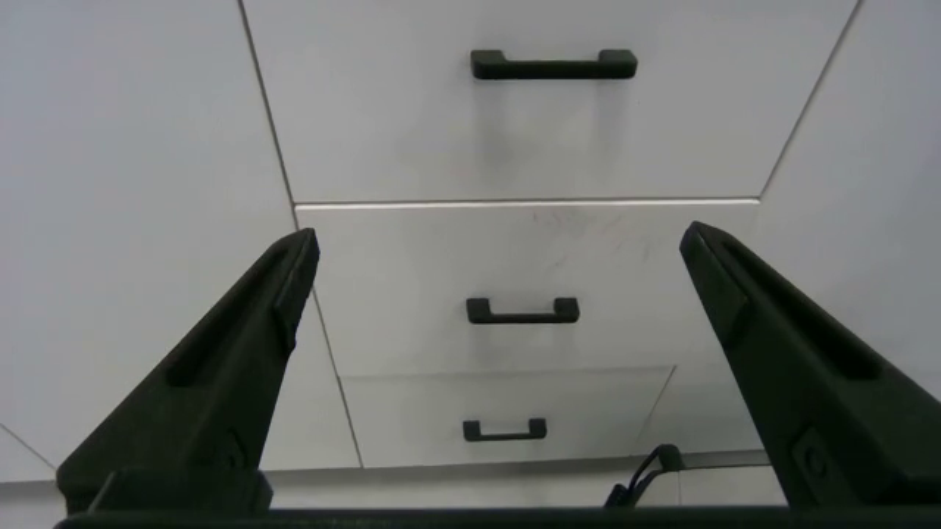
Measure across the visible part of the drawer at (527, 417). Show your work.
True size: about 33.9 cm
Edges: (353, 423), (648, 413)
Size in pixels = sqrt((648 - 353)^2 + (423 - 413)^2) = 295 px
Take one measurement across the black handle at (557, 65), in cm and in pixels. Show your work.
True size: about 9.8 cm
Edges: (472, 65), (637, 65)
Size in pixels = 637 - 472 = 165 px
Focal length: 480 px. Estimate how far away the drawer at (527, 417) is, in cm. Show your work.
Distance = focal length * true size / size in pixels = 480 * 33.9 / 295 = 55.2 cm
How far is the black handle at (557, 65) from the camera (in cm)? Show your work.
Distance = focal length * true size / size in pixels = 480 * 9.8 / 165 = 28.5 cm
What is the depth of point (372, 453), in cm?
57.0
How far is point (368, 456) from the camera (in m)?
0.575
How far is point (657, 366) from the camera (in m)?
0.508
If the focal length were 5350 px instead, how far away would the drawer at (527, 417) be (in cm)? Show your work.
Distance = focal length * true size / size in pixels = 5350 * 33.9 / 295 = 614.8 cm
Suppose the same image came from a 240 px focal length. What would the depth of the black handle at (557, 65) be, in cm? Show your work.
Distance = focal length * true size / size in pixels = 240 * 9.8 / 165 = 14.3 cm
